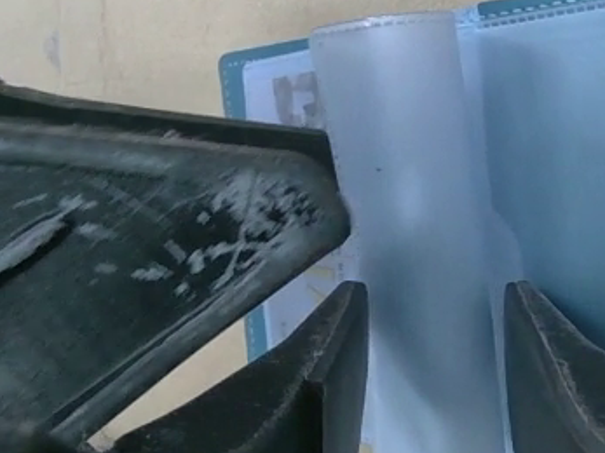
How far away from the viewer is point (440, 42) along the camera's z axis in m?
0.138

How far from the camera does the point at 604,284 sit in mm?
127

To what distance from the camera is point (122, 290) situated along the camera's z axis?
106 millimetres

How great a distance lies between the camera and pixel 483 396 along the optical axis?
148mm

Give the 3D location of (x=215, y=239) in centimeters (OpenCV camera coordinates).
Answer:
(-1.1, 0.2, 10.5)

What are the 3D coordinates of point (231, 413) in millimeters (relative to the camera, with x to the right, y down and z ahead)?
(-7, 20, 85)

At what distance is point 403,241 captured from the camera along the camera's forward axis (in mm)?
143

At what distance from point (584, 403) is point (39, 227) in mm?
72

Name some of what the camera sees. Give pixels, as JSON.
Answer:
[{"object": "clear sleeve", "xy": [405, 138]}]

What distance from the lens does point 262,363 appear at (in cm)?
10.3

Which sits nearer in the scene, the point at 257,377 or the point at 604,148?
the point at 257,377

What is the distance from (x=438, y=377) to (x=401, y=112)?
5.2 centimetres

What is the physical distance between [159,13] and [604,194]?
0.182 meters

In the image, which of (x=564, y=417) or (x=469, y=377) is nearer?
(x=564, y=417)

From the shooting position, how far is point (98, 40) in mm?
303

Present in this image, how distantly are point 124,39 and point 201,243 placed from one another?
0.199m

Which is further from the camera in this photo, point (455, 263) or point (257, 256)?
point (455, 263)

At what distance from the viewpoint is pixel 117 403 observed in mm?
107
